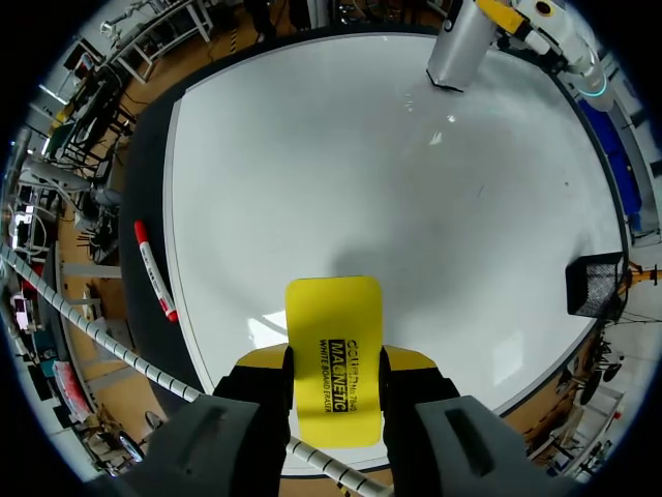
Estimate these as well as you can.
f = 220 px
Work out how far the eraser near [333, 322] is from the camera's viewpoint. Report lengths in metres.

approximately 0.104 meters

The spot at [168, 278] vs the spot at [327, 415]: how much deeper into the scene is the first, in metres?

approximately 0.099 meters

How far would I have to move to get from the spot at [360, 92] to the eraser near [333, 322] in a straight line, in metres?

approximately 0.243 meters

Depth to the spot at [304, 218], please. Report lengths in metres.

approximately 0.189 meters

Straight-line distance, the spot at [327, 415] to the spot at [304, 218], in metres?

approximately 0.154 meters

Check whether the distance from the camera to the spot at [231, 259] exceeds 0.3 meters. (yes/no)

no

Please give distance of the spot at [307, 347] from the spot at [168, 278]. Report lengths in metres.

approximately 0.202 meters

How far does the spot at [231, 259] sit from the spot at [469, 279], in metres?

approximately 0.226 meters

